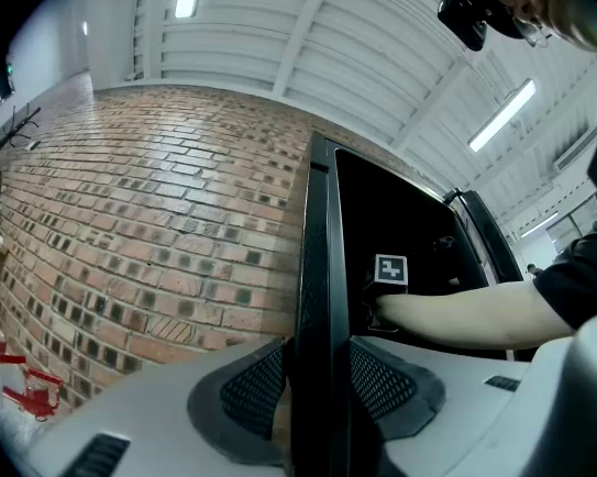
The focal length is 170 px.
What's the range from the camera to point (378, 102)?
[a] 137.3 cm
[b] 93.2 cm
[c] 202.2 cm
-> [a] 137.3 cm
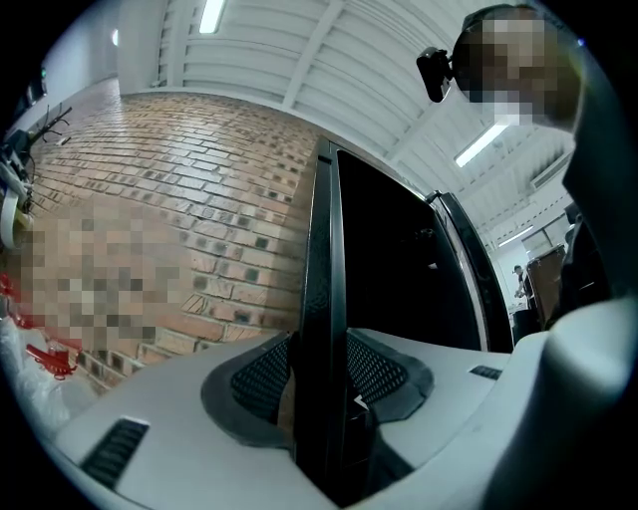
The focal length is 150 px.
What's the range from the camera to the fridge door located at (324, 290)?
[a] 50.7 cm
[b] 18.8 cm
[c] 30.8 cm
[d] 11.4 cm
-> [d] 11.4 cm
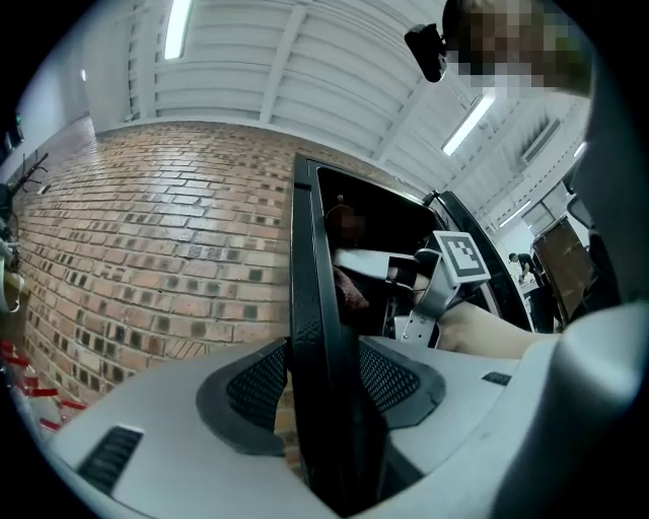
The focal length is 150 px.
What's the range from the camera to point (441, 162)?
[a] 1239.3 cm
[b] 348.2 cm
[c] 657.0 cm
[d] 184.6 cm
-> [d] 184.6 cm
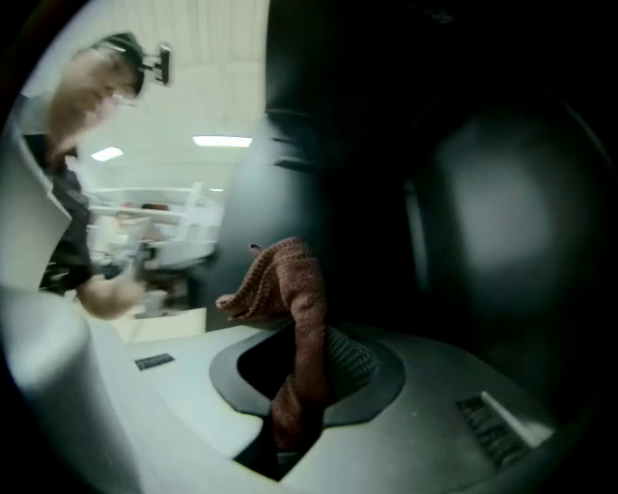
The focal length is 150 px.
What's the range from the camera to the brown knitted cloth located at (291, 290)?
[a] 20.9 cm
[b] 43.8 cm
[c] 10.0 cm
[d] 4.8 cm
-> [c] 10.0 cm
